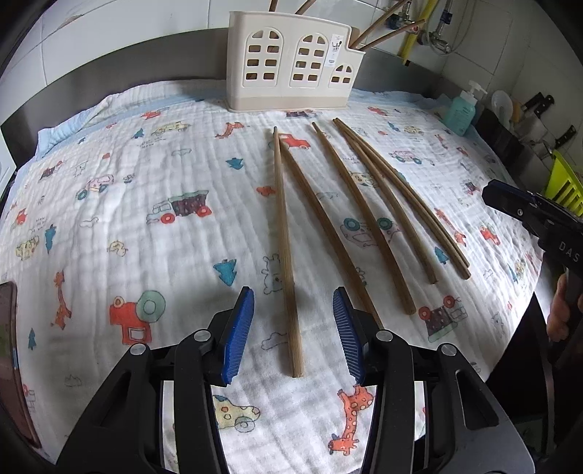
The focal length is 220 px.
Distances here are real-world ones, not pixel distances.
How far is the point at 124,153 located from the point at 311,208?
0.713 feet

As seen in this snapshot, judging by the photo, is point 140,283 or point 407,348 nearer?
point 407,348

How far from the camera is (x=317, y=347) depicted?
0.392 ft

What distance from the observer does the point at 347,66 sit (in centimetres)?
25.1

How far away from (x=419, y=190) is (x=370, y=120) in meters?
0.162

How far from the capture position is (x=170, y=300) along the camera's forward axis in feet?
0.391

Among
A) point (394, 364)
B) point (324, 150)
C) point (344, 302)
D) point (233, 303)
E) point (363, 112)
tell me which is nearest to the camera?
point (394, 364)

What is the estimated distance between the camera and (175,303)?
0.390 ft

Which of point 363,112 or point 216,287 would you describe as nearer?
point 216,287

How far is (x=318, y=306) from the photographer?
13.5 cm

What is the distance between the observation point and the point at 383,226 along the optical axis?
0.181 metres

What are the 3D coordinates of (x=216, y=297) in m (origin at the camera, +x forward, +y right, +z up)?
(0.127, -0.047, -0.037)

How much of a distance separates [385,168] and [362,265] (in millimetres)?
124

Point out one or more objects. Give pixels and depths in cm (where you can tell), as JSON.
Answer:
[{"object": "green rack", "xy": [565, 182]}, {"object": "cartoon-print cloth", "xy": [146, 190], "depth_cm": 16.3}]

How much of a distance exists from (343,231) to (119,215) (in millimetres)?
185

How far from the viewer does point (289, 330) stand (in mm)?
122

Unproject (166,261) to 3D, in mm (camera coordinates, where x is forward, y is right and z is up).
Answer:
(133, -86, -18)

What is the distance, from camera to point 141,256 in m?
0.130
